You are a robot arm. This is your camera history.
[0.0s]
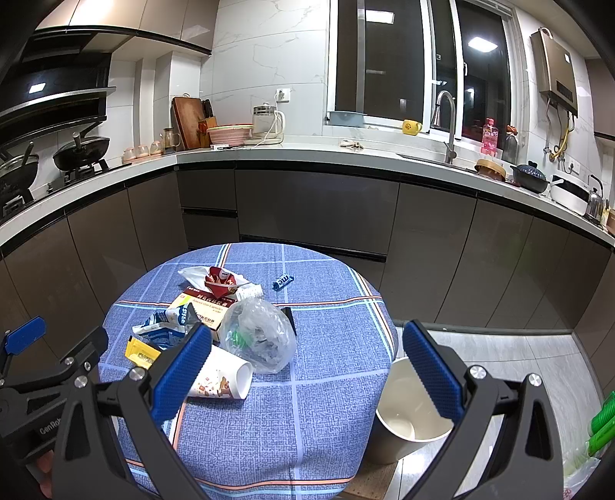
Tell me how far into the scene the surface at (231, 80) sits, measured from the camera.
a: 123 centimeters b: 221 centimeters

a

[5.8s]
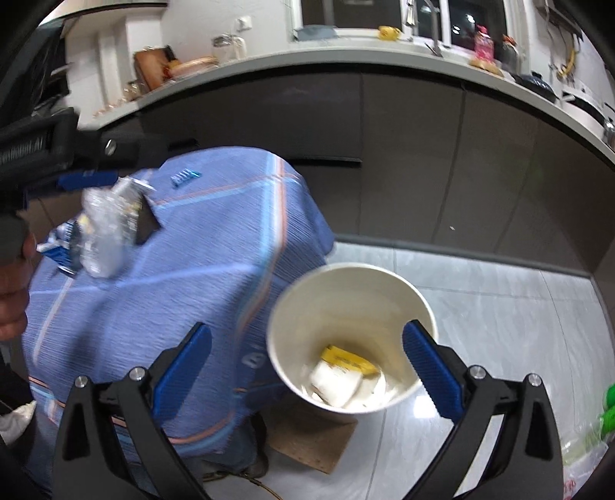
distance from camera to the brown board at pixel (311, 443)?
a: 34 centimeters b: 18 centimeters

a

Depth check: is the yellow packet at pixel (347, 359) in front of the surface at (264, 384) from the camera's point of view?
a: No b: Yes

a

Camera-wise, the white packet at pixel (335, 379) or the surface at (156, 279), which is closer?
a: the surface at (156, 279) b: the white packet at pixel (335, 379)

a

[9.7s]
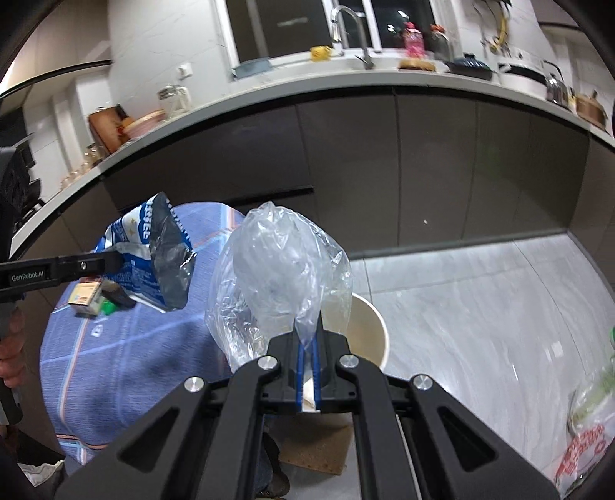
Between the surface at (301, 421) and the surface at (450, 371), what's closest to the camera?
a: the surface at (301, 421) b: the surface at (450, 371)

a

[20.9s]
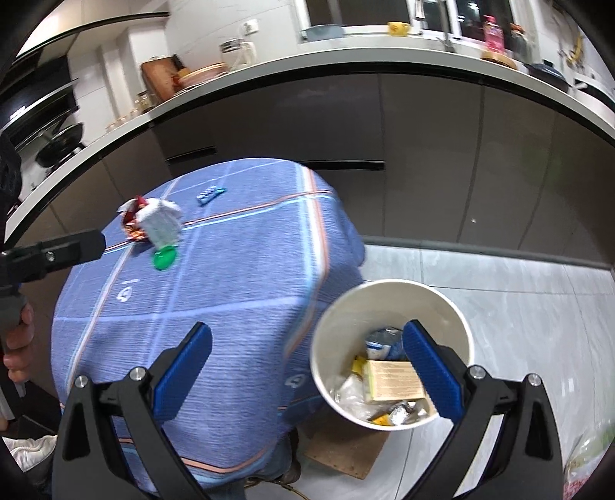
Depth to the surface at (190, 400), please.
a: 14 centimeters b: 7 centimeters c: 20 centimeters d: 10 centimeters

a

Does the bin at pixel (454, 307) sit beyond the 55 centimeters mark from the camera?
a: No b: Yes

a

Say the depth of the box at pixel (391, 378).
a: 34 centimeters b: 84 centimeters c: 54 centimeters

a

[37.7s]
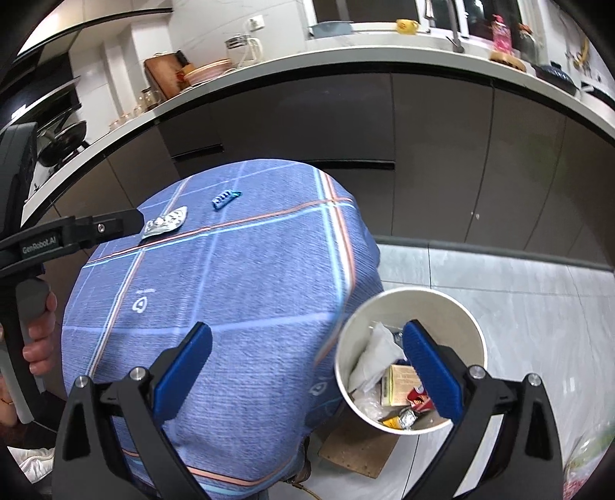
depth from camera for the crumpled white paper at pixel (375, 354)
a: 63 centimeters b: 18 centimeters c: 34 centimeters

c

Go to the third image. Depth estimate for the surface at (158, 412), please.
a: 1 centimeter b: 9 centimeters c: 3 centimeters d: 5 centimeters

d

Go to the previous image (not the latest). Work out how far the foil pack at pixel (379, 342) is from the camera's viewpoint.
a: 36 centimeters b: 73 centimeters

a

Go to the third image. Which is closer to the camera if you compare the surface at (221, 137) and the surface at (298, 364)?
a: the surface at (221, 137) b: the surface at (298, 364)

b

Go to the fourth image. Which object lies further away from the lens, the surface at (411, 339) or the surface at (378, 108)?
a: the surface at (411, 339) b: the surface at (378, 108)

b

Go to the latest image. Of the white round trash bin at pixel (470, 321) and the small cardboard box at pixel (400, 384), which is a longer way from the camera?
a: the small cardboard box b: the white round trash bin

a

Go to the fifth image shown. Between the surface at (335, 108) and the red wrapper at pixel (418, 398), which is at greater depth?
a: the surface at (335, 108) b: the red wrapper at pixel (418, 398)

a

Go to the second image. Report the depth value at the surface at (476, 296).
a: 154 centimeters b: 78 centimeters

b

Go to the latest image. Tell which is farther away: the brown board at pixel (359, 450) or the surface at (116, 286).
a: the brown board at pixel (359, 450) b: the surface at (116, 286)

a

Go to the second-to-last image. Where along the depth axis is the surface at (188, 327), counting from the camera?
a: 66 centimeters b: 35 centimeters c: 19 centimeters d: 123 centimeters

c

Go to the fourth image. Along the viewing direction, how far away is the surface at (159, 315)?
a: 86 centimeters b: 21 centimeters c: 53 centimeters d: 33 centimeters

b

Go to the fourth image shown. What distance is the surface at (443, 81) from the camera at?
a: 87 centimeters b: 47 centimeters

b

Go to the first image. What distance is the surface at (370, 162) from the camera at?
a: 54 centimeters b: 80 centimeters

b

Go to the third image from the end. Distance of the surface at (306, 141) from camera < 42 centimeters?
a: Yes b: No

b

